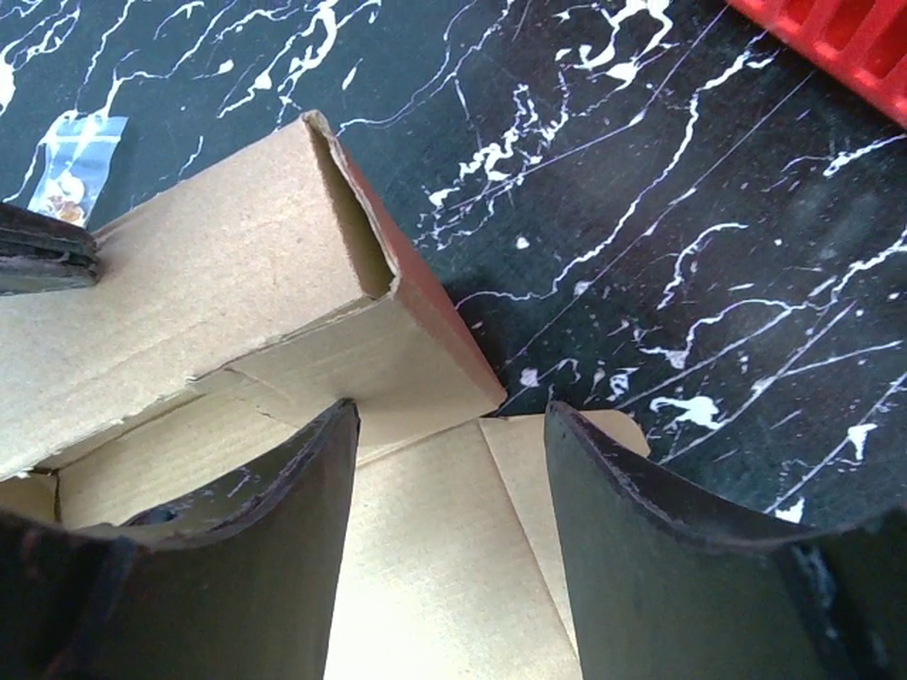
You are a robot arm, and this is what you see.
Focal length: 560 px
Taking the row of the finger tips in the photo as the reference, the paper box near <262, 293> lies above it.
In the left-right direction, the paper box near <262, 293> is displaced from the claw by 4 cm to the left.
